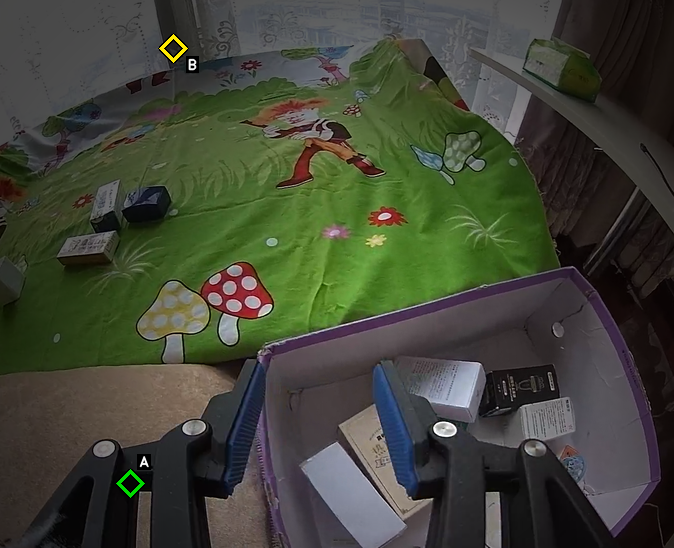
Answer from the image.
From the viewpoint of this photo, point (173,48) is 19.2 in away.
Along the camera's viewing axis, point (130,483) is 2.1 in out.
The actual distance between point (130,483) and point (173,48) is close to 29.9 in.
